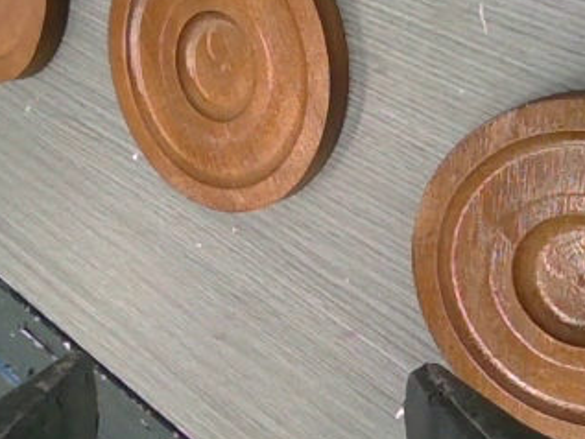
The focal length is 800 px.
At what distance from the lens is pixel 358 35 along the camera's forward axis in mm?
267

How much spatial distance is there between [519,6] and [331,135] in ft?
0.25

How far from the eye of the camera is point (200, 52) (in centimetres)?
30.6

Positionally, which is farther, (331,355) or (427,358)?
(331,355)

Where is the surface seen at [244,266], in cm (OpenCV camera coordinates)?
(-2.0, 2.0, 33.1)

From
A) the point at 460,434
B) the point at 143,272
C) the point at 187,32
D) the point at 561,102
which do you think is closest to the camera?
the point at 460,434

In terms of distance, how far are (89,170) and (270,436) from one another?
0.493 feet

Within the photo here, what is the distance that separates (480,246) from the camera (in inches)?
9.78

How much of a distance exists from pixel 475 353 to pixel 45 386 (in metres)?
0.17

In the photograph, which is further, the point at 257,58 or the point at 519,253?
the point at 257,58

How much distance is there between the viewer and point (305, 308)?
1.039 feet

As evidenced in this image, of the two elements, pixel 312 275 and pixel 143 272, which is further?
pixel 143 272

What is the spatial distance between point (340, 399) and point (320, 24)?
0.15 meters

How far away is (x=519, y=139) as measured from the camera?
231 millimetres

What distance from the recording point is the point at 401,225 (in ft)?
0.91

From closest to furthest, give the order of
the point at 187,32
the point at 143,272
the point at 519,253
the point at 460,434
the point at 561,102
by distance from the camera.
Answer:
1. the point at 460,434
2. the point at 561,102
3. the point at 519,253
4. the point at 187,32
5. the point at 143,272

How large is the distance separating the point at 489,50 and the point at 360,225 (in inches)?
3.05

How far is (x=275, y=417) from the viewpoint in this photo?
346mm

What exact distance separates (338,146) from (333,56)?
33 mm

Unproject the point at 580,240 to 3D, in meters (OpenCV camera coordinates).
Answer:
(0.082, 0.006, 0.230)

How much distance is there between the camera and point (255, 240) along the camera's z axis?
0.32 metres

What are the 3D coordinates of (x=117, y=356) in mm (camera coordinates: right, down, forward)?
(-92, 72, 409)

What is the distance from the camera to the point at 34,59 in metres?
0.36
